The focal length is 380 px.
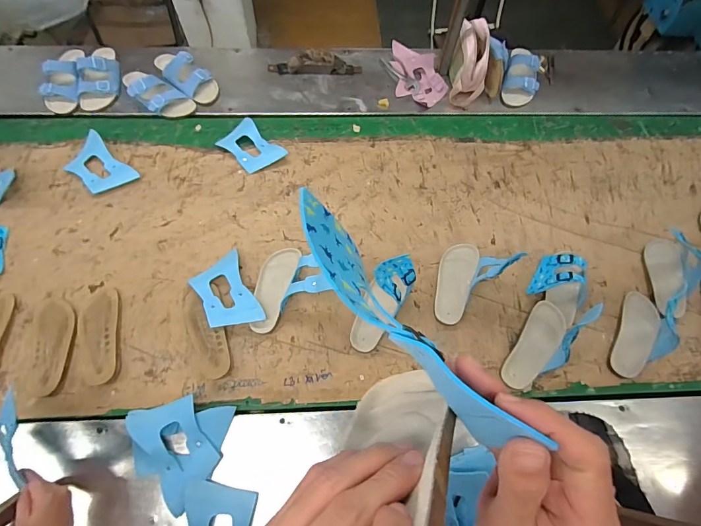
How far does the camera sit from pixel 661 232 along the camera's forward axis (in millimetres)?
972

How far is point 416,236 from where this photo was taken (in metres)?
0.947

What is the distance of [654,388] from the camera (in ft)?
2.691

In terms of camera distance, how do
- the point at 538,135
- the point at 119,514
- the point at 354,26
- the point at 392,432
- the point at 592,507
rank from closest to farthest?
1. the point at 592,507
2. the point at 392,432
3. the point at 119,514
4. the point at 538,135
5. the point at 354,26

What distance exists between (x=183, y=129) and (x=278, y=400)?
781 mm

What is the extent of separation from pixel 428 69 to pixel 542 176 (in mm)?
496

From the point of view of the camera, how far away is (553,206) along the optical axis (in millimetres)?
1007

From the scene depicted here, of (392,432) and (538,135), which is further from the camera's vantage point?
(538,135)

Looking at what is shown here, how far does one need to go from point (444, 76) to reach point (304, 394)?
3.389 feet

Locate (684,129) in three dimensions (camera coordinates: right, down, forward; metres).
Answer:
(1.016, -0.405, 1.155)

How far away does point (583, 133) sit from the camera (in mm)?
1132

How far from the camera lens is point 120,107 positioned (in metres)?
1.076

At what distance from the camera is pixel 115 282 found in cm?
86.8

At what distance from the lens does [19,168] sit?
98.0 centimetres

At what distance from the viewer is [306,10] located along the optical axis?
219.2 centimetres

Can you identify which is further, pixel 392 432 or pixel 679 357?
pixel 679 357

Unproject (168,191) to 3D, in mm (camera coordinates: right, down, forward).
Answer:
(-467, -182, 973)

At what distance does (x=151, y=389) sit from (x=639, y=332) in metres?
1.065

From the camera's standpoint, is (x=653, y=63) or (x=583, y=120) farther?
(x=653, y=63)

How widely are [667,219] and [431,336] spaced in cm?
72.3

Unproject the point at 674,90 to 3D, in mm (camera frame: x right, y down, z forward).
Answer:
(1109, -591, 1297)

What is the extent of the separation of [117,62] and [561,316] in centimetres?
141.1

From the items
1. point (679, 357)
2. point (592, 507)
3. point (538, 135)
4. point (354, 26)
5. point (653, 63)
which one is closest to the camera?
point (592, 507)
